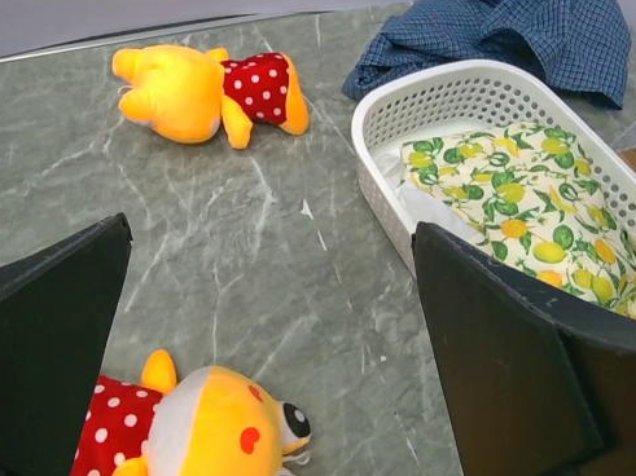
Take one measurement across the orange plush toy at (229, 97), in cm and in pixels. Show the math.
Real span ≈ 18.2 cm
Edge pixels: (128, 92), (305, 102)
Apparent span = √((305 − 128)² + (102 − 92)²) = 177 px
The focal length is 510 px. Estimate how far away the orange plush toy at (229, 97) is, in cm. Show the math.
Distance = focal length × real span ÷ apparent span = 510 × 18.2 ÷ 177 = 52.4 cm
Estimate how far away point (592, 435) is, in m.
0.063
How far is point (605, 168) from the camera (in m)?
0.497
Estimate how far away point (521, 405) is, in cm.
8.0
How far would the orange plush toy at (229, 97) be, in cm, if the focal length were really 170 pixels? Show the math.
Distance = focal length × real span ÷ apparent span = 170 × 18.2 ÷ 177 = 17.5 cm
